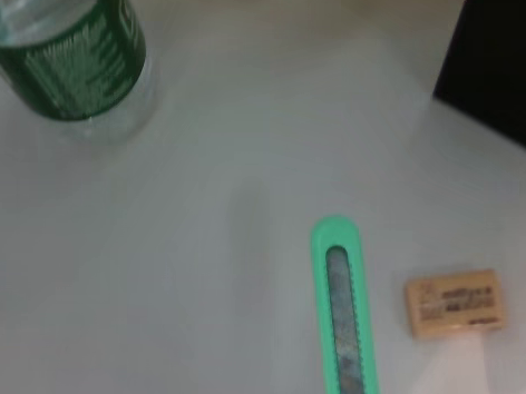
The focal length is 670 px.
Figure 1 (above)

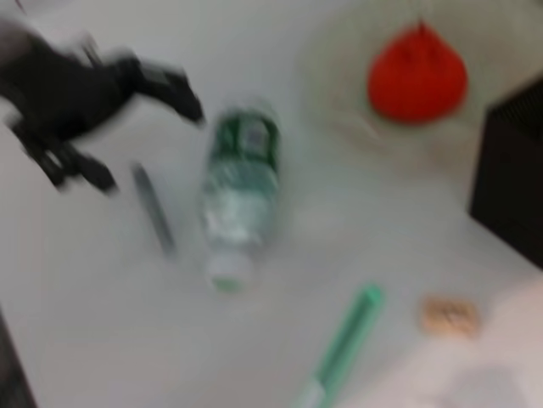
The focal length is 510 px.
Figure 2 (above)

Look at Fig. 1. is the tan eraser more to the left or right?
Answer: Right
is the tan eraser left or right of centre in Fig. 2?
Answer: Right
